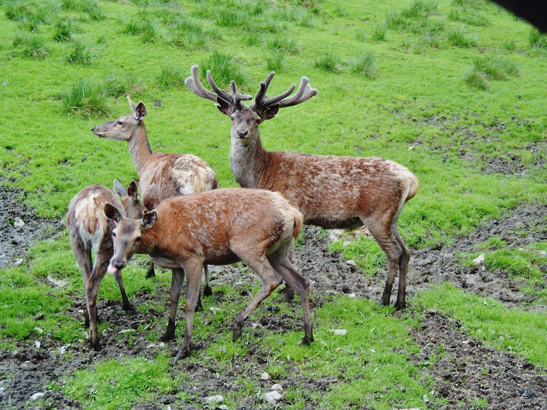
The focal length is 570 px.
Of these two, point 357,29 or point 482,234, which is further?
point 357,29

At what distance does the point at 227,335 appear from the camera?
19.4 ft

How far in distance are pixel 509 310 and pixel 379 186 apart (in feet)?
6.83

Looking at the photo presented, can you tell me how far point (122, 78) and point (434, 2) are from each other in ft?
38.2

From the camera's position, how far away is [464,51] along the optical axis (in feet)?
53.5

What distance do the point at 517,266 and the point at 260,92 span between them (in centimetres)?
415

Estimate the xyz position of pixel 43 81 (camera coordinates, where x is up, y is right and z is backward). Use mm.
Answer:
(2508, -4682, -11589)

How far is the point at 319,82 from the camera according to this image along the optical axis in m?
13.4

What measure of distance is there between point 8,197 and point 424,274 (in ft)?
20.1

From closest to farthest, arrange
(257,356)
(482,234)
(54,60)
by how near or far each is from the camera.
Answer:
(257,356) → (482,234) → (54,60)

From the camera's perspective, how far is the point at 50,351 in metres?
5.33

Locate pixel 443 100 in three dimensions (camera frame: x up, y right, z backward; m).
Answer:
(2.45, 3.99, -13.30)

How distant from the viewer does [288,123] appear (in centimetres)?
1163

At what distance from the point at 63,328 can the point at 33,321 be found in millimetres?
289

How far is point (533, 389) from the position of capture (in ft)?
16.6

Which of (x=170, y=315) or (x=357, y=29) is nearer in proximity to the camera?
(x=170, y=315)

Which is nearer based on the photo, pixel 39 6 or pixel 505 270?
pixel 505 270

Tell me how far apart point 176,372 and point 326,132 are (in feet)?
23.5

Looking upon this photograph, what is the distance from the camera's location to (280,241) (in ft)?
18.8

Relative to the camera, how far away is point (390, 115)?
12443mm

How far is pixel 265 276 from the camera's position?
5.61 meters

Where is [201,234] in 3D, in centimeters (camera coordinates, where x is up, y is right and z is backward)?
(-30, -72, -569)

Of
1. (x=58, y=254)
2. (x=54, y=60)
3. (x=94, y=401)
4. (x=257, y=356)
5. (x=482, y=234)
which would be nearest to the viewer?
(x=94, y=401)
